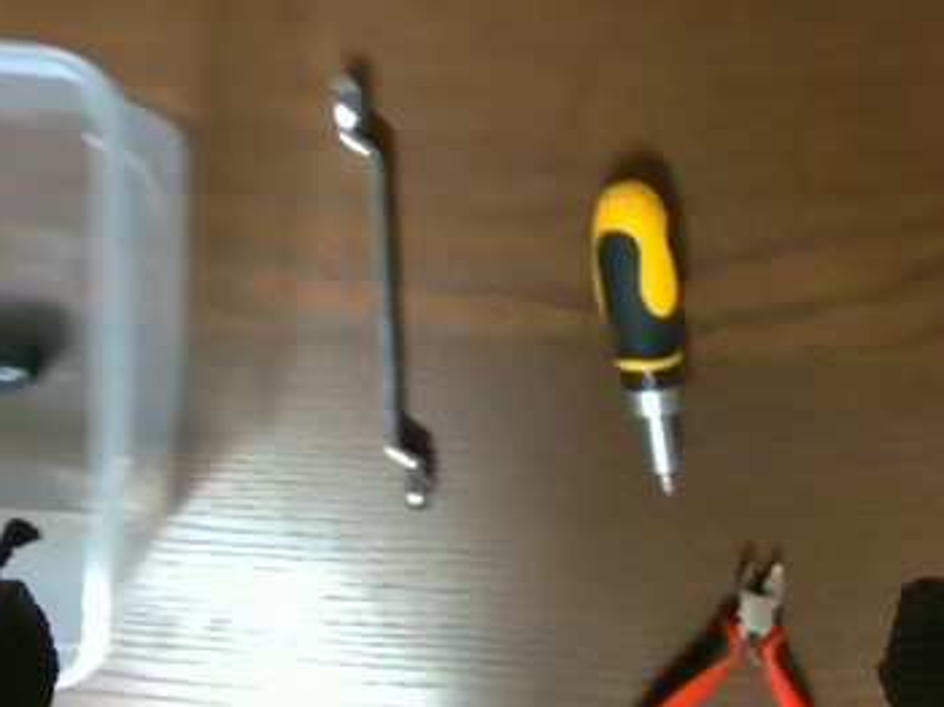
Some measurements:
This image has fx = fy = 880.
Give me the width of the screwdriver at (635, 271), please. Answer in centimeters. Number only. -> 2.4
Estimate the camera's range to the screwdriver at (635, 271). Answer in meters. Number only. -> 0.309
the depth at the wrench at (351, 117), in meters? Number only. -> 0.328
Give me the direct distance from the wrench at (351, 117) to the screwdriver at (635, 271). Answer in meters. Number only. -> 0.119
